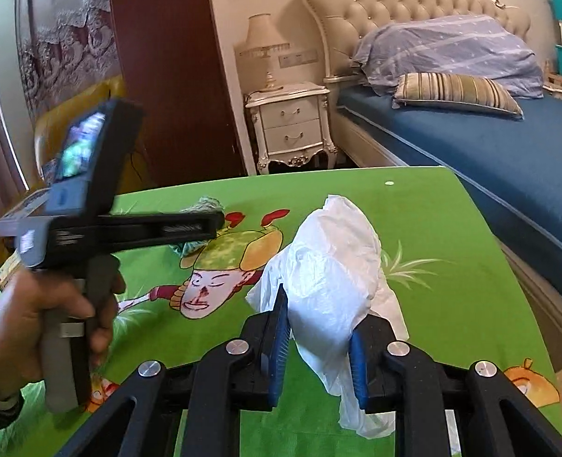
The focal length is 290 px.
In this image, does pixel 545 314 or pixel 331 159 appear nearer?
pixel 545 314

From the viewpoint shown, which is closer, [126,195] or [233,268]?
[233,268]

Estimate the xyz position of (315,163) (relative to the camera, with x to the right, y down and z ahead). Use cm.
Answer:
(20.8, -40.0, 172.1)

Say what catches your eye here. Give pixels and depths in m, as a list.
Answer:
- blue bed (546,177): 0.450 m
- striped pillow (458,89): 0.859 m
- white bag (337,269): 0.096 m
- white nightstand (291,127): 1.547 m

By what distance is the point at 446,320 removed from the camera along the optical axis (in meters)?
0.157

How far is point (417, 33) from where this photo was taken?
112.3 cm

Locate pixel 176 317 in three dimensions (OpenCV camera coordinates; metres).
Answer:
(-0.085, 0.070, 0.210)

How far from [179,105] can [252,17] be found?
1158mm

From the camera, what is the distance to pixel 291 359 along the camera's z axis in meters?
0.164

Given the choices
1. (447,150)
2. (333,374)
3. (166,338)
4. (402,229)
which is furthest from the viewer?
(447,150)

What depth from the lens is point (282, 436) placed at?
0.125 meters

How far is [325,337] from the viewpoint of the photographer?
0.093 metres

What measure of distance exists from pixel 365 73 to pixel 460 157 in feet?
2.976

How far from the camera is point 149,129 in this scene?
2.282ft

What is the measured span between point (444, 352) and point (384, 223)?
0.138m

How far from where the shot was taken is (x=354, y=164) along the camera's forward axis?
1.649 metres

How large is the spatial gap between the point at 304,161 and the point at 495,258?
1.533m

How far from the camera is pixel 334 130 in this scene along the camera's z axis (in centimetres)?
169.2
